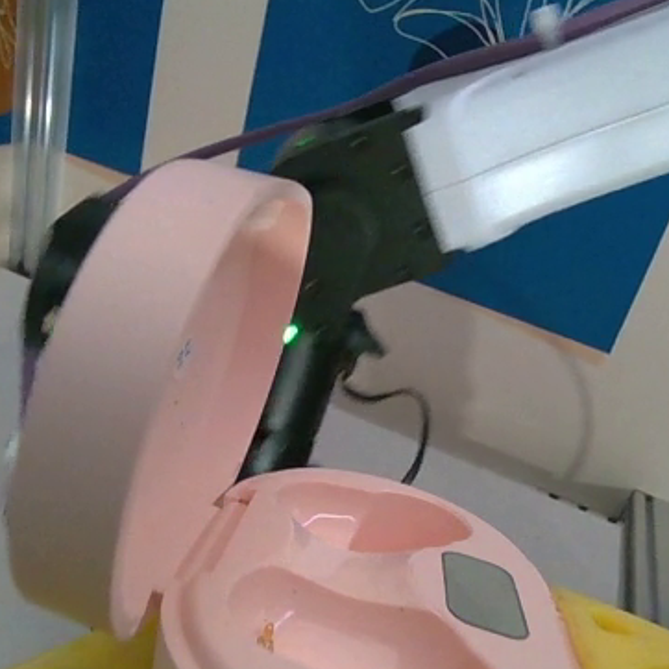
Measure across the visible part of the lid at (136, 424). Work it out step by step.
Real size ≈ 4.1 cm
Edge pixels: (65, 614), (232, 169)
Size in pixels = √((232 − 65)² + (614 − 169)²) = 475 px
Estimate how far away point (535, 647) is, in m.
0.07
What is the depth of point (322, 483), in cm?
9.4
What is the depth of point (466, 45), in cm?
64.7
